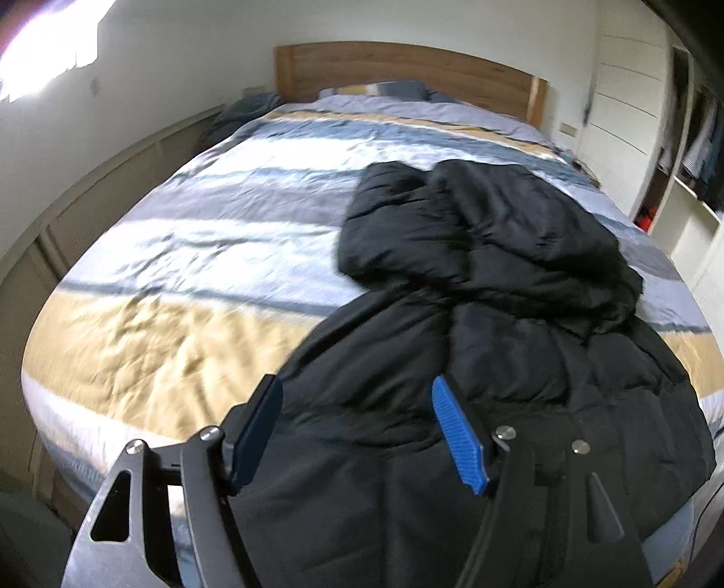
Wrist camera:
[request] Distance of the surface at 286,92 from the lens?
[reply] 1418mm.
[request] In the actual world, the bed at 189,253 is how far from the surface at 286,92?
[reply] 1722mm.
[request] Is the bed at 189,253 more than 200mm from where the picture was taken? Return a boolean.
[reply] True
